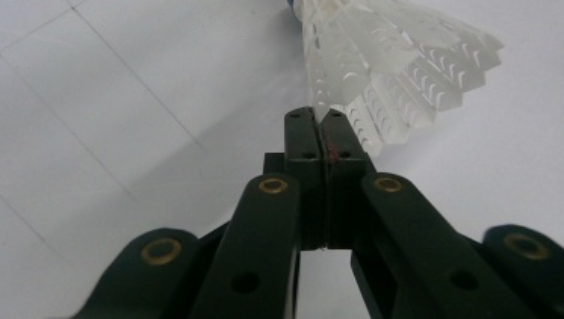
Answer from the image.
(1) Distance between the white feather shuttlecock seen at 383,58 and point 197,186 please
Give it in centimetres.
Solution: 8.0
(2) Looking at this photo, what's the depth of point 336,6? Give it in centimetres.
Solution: 10.7
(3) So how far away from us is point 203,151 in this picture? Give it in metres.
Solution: 0.128
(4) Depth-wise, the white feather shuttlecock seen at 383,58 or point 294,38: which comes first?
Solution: white feather shuttlecock seen at 383,58
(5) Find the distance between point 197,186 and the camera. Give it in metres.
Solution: 0.126
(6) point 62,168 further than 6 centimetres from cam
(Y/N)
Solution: Y.
